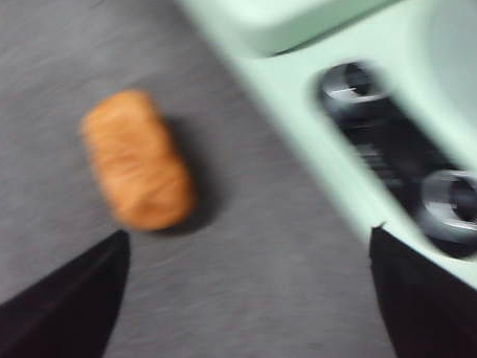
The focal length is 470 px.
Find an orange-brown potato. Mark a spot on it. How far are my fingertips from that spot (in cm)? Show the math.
Where the fingertips would meet: pixel (252, 244), depth ~ 12.3 cm
Orange-brown potato: pixel (139, 170), depth ~ 28.5 cm
Forward = object depth - fingertip depth = 28.5 - 12.3 = 16.2 cm
Right of the fingertips ~ -6.7 cm
Down from the fingertips ~ -0.6 cm
Distance = sqrt(forward**2 + right**2 + down**2) = sqrt(16.2**2 + (-6.7)**2 + (-0.6)**2) = 17.5 cm
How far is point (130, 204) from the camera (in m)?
0.28
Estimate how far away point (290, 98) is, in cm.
29.5
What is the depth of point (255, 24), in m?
0.29
